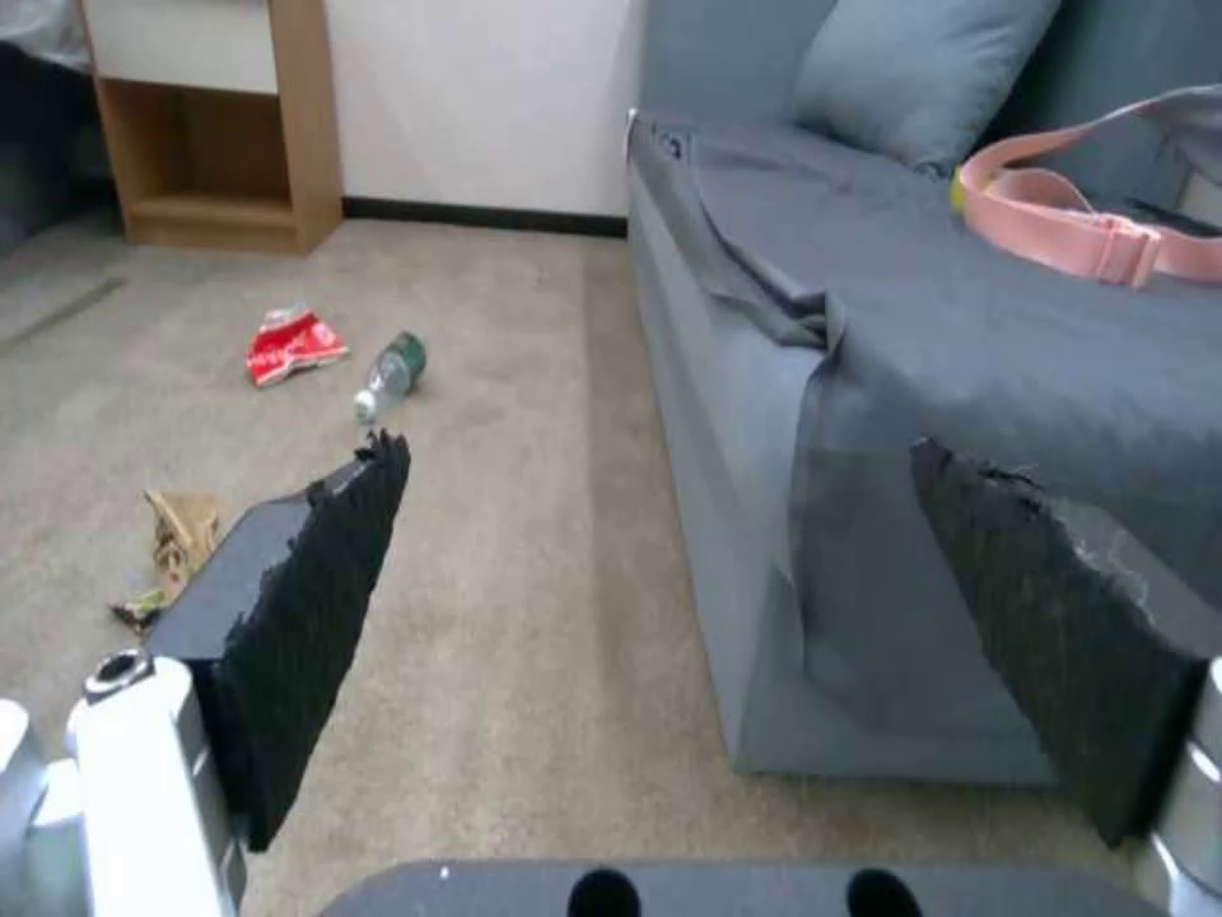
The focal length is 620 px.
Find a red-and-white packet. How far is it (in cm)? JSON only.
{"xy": [294, 339], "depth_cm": 107.0}
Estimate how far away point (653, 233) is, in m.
0.948
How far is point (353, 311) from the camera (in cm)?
127.5
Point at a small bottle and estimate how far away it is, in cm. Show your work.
Pixel: (396, 371)
Opposite edges: (357, 415), (422, 342)
Apparent span = √((422 - 357)² + (415 - 342)²) = 98 px
Real span ≈ 14.7 cm
Distance from the camera = focal length × real span / apparent span = 620 × 14.7 / 98 = 93.0 cm
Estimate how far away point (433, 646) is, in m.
0.631
